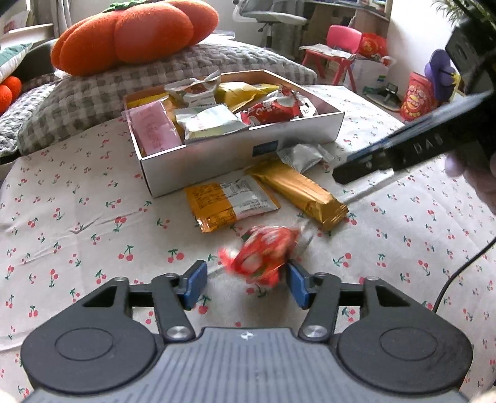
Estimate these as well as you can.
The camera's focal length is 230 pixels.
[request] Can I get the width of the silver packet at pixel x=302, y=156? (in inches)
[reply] 1
